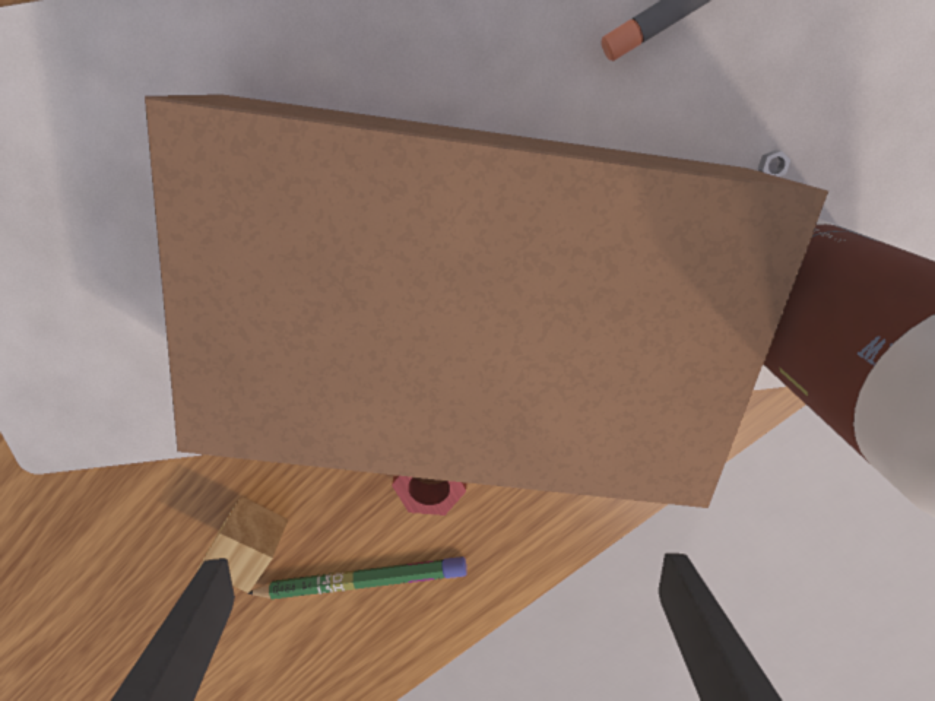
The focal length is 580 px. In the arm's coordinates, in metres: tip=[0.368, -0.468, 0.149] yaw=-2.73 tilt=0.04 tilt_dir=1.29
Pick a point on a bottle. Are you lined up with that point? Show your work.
Bottle: at (865, 352)
Where the gripper would land: (457, 352)
Gap right in the image ~ 0.117 m
Gap up in the image ~ 0.018 m
Image right, in the arm's axes = (cos(yaw), sin(yaw)) = (cos(-2.73), sin(-2.73)) = (-0.916, -0.400)
Image up, in the arm's axes = (-sin(yaw), cos(yaw)) = (0.400, -0.916)
Move = gap right * image right + gap up * image up = 0.117 * (-0.916, -0.400) + 0.018 * (0.400, -0.916) = (-0.100, -0.063) m
New position = tip + move = (0.368, -0.468) + (-0.100, -0.063) = (0.268, -0.531) m
Distance to move = sqrt((-0.100)**2 + (-0.063)**2) = 0.118 m
Lined up (within 0.02 m)? 0.118 >= 0.02, so no
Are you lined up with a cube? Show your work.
Cube: at (247, 542)
Where the gripper would land: (457, 352)
Gap right in the image ~ -0.105 m
Gap up in the image ~ -0.121 m
Image right, in the arm's axes = (cos(yaw), sin(yaw)) = (cos(-2.73), sin(-2.73)) = (-0.916, -0.400)
Image up, in the arm's axes = (-sin(yaw), cos(yaw)) = (0.400, -0.916)
Move = gap right * image right + gap up * image up = -0.105 * (-0.916, -0.400) + (-0.121) * (0.400, -0.916) = (0.048, 0.153) m
New position = tip + move = (0.368, -0.468) + (0.048, 0.153) = (0.416, -0.315) m
Distance to move = sqrt(0.048**2 + 0.153**2) = 0.160 m
Lined up (within 0.02 m)? 0.160 >= 0.02, so no
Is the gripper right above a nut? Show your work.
Nut: at (427, 495)
Where the gripper would land: (457, 352)
Gap right in the image ~ -0.016 m
Gap up in the image ~ -0.104 m
Image right, in the arm's axes = (cos(yaw), sin(yaw)) = (cos(-2.73), sin(-2.73)) = (-0.916, -0.400)
Image up, in the arm's axes = (-sin(yaw), cos(yaw)) = (0.400, -0.916)
Move = gap right * image right + gap up * image up = -0.016 * (-0.916, -0.400) + (-0.104) * (0.400, -0.916) = (-0.027, 0.102) m
New position = tip + move = (0.368, -0.468) + (-0.027, 0.102) = (0.341, -0.366) m
Distance to move = sqrt((-0.027)**2 + 0.102**2) = 0.106 m
Lined up (within 0.02 m)? 0.106 >= 0.02, so no
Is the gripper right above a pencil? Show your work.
Pencil: at (363, 579)
Where the gripper would land: (457, 352)
Gap right in the image ~ -0.054 m
Gap up in the image ~ -0.163 m
Image right, in the arm's axes = (cos(yaw), sin(yaw)) = (cos(-2.73), sin(-2.73)) = (-0.916, -0.400)
Image up, in the arm's axes = (-sin(yaw), cos(yaw)) = (0.400, -0.916)
Move = gap right * image right + gap up * image up = -0.054 * (-0.916, -0.400) + (-0.163) * (0.400, -0.916) = (-0.016, 0.171) m
New position = tip + move = (0.368, -0.468) + (-0.016, 0.171) = (0.352, -0.297) m
Distance to move = sqrt((-0.016)**2 + 0.171**2) = 0.172 m
Lined up (within 0.02 m)? 0.172 >= 0.02, so no
